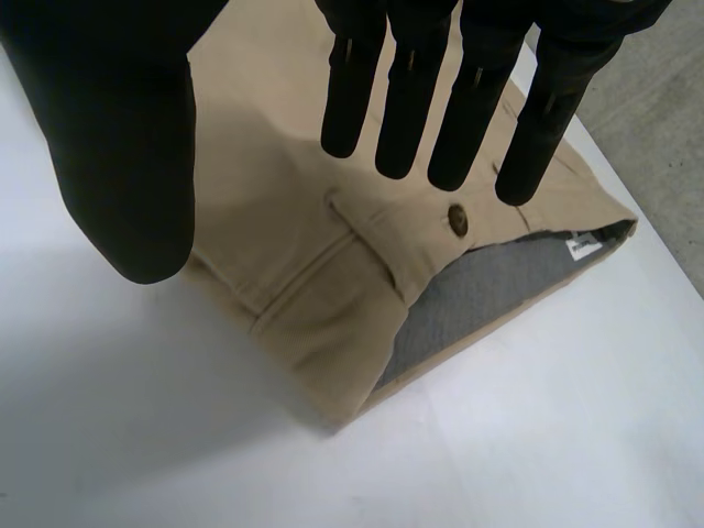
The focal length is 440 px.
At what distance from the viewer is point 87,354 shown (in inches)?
8.03

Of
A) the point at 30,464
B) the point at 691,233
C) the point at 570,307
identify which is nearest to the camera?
the point at 30,464

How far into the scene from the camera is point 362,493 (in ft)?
0.748

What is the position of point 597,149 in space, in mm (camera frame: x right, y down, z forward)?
(364, -162, 626)

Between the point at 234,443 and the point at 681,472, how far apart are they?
0.359 metres

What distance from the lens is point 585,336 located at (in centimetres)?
36.8

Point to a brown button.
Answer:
(457, 220)

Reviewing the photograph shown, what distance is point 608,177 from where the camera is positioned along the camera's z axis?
0.591 meters

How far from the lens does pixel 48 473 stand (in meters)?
0.179

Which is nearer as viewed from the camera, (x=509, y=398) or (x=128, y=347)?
(x=128, y=347)

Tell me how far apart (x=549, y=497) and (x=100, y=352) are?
11.05 inches

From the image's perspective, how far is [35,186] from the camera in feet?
0.752

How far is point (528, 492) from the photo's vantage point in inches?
10.70

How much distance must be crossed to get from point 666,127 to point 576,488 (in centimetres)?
50.9

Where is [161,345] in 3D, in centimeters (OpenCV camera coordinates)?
(-9.5, 4.3, 21.9)

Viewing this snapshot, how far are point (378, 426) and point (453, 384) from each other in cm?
6.4

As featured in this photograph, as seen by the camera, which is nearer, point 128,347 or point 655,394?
point 128,347

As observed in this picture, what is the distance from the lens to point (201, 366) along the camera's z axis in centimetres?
22.2

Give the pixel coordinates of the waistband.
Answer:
(382, 244)
